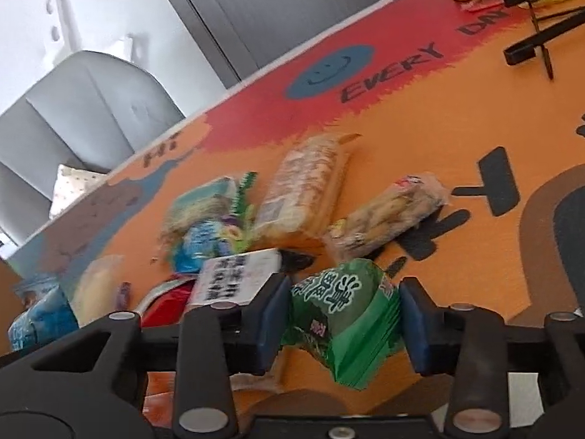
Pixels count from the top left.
### I need the width of the nut bar. In metres, please. Answer in a sentence.
It measures about 0.022 m.

### Quick one: depth of the nut bar? In metres, please. Answer in a sentence.
That's 0.221 m.

### how big is the nut bar lengthwise
In metres, please. Answer in a sentence.
It comes to about 0.065 m.

### Give the depth of the green snack packet relative to the camera. In metres, please. Tell me briefly.
Somewhere near 0.117 m.

